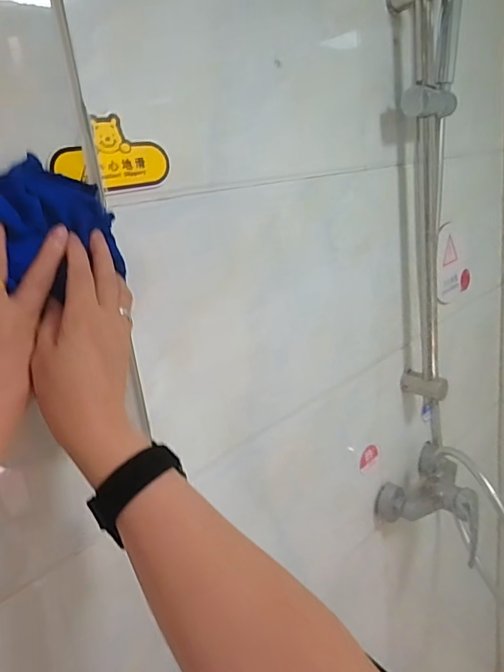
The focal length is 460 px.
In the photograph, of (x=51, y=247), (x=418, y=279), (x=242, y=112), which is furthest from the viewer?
(x=418, y=279)

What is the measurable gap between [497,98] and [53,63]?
2.871 ft

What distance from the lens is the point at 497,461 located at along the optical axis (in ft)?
3.986

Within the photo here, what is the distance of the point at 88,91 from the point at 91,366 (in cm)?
26.0

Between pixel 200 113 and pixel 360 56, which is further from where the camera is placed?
pixel 360 56

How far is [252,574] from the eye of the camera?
0.289 m

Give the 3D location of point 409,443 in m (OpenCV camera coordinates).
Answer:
(0.288, 0.193, 0.859)

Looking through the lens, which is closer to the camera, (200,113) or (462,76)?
(200,113)

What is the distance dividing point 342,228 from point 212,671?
51.4 centimetres

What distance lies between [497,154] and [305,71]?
619 mm

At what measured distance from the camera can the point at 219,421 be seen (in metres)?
0.497

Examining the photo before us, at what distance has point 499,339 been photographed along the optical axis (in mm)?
1073

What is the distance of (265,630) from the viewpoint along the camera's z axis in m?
0.274

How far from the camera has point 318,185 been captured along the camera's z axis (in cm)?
58.0

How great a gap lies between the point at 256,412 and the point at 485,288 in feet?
2.430

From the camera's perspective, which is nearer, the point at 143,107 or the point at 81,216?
the point at 81,216

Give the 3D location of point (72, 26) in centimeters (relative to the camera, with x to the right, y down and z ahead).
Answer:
(-15.4, -26.5, 37.1)

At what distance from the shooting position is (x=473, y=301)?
107.2 cm

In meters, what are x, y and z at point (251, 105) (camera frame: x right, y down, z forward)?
(-0.001, -0.254, 0.485)

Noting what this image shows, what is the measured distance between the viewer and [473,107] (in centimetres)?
91.3

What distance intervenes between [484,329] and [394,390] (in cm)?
43.8

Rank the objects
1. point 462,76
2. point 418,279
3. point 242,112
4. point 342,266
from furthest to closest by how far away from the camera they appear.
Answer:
point 462,76 > point 418,279 > point 342,266 > point 242,112

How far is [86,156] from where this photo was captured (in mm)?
370
